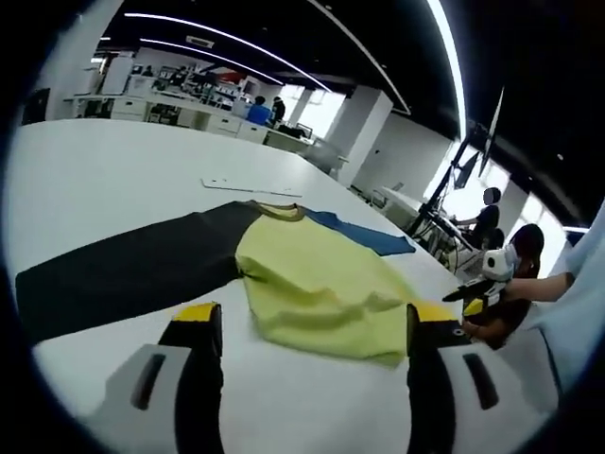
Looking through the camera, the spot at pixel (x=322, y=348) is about 18.4cm away.
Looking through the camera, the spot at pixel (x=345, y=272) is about 32.9cm away.
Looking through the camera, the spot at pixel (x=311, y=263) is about 30.9cm away.
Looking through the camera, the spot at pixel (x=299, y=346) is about 17.7cm away.
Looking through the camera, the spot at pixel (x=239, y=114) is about 234.8cm away.
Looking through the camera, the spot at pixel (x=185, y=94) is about 354.0cm away.
